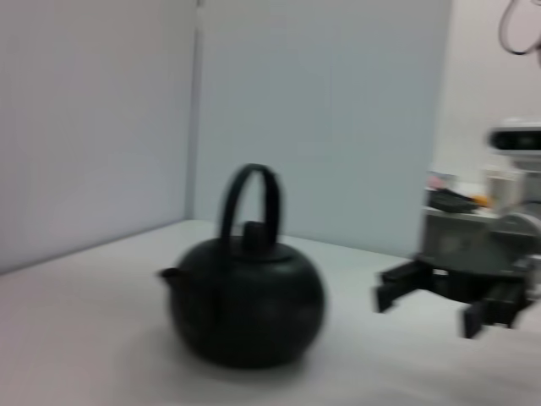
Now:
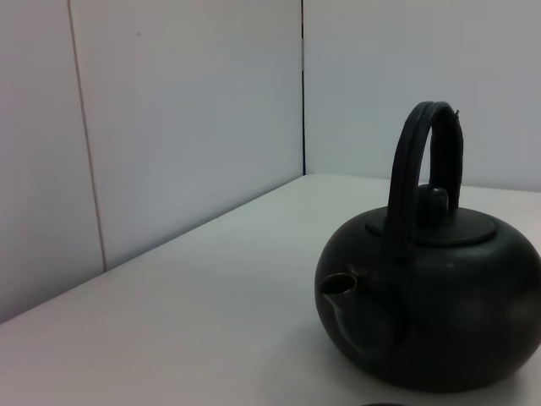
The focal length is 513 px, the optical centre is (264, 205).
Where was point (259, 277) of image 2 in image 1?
[127, 293]
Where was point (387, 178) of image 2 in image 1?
hidden
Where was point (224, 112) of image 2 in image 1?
[117, 155]
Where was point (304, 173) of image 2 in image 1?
[187, 218]
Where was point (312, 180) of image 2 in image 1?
[191, 224]
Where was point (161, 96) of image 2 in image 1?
[60, 134]
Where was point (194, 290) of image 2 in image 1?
[68, 299]
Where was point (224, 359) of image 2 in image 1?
[85, 347]
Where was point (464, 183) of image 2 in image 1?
[315, 239]
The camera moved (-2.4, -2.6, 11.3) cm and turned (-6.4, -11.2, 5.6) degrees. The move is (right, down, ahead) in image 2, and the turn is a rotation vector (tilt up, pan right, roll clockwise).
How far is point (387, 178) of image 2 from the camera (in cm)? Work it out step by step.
In image 1: hidden, so can't triangulate
Estimated depth ~ 76.6 cm
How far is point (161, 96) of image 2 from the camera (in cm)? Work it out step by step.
In image 1: (60, 134)
Lens distortion: small
Corrected for the turn = (60, 134) rotated by (6.4, 11.2, -5.6) degrees = (158, 95)
Shift in x = 158 - 161 = -3 px, too small to triangulate
Estimated depth ~ 53.2 cm
